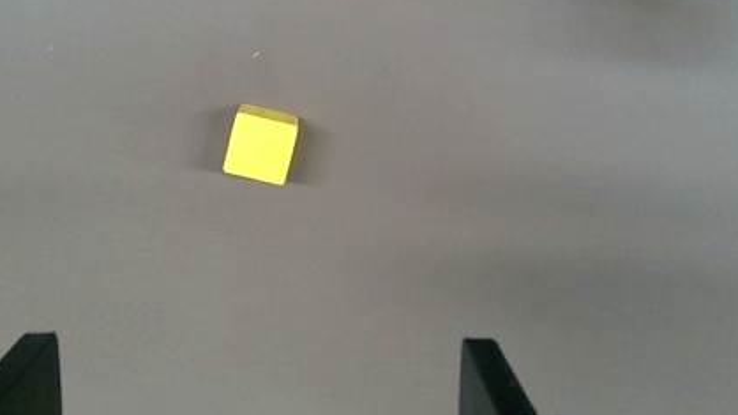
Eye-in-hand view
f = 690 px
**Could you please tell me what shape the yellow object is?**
The yellow object is shaped like a cube with slightly rounded edges.

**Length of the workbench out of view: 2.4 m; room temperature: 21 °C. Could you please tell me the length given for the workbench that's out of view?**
The length given for the workbench is 2.4 m.

**from the fingertips, is the block near 262,145 under 30 cm away
Reply YES or NO.**
NO

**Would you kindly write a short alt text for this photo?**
A small yellow block rests on a plain grey surface, with two dark gripper fingertips at the bottom edge.

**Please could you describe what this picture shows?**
The picture shows a yellow block lying on a grey surface, with the dark tips of a gripper visible along the bottom.

